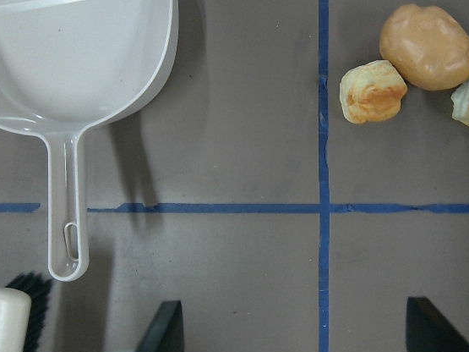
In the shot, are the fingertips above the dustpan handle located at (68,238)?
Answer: No.
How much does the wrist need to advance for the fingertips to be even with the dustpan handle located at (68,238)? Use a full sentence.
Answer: To be level with the dustpan handle located at (68,238), the gripper must still advance 18.2 cm.
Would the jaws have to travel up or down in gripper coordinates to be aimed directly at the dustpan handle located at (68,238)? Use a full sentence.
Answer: To aim directly at the dustpan handle located at (68,238), the end effector must shift, in its own frame, down.
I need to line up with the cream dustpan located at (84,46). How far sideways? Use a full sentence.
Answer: The TCP must translate sideways to align with the cream dustpan located at (84,46), by 20.1 cm to the left.
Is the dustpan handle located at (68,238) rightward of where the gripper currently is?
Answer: No
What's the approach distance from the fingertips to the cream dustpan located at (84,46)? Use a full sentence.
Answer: The forward offset of the cream dustpan located at (84,46) from the gripper's fingertips along the gripper's axis is 27.1 cm.
